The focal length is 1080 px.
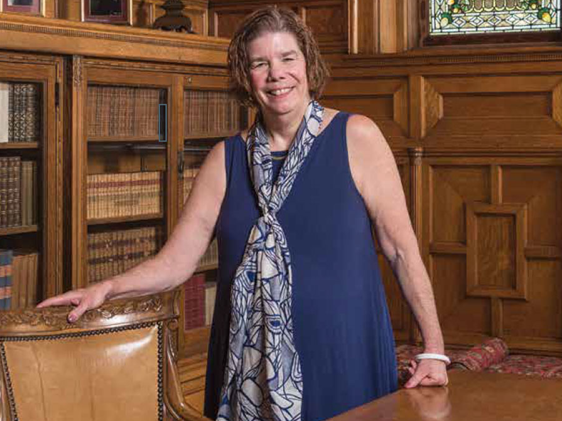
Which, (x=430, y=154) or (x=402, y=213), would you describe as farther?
(x=430, y=154)

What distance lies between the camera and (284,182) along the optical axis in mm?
2598

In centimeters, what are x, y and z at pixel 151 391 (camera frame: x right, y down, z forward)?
(-31, 44, 258)

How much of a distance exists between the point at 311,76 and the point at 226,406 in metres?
0.84

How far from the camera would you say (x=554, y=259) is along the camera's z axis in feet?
17.5

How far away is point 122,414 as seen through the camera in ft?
8.32

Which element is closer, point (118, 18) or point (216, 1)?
point (118, 18)

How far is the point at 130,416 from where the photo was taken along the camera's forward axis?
2.55m

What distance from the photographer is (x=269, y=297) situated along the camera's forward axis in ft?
8.32

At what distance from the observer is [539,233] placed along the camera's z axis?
5363mm

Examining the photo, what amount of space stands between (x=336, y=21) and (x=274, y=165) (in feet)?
11.2

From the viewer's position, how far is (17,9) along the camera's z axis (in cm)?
453

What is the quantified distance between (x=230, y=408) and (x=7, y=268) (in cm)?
197

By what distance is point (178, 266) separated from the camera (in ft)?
8.92

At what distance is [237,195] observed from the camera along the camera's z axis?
2674 millimetres

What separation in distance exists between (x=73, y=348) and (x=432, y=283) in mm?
3321

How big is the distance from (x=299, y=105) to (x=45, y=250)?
2.13 m

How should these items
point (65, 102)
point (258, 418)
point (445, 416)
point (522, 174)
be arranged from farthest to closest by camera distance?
point (522, 174), point (65, 102), point (258, 418), point (445, 416)

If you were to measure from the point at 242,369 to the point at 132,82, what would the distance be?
2.55 m

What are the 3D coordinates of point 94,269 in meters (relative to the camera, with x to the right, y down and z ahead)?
(-0.82, 0.26, 4.74)

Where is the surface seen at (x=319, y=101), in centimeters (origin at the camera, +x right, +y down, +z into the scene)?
(22, -60, 594)

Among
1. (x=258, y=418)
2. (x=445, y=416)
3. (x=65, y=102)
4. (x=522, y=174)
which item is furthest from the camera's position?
(x=522, y=174)
